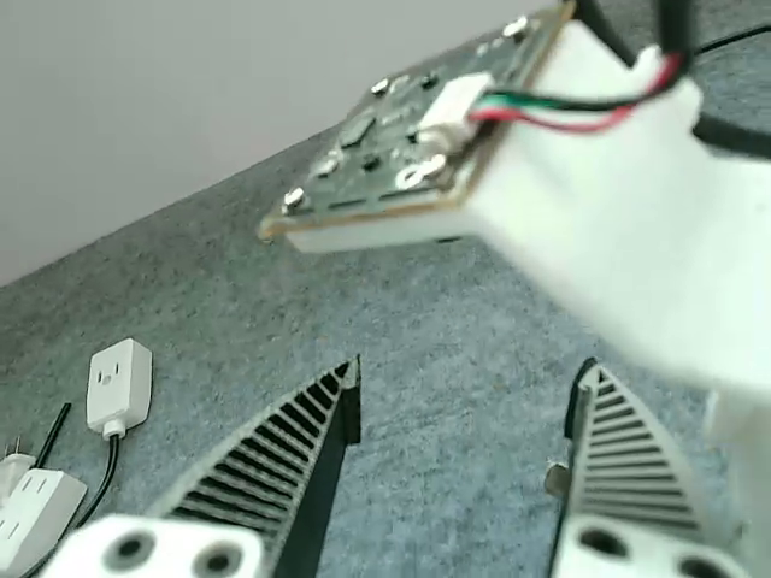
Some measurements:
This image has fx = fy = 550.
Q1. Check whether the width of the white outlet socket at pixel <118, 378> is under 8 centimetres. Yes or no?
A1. Yes

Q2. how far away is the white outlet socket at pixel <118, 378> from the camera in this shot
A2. 300 millimetres

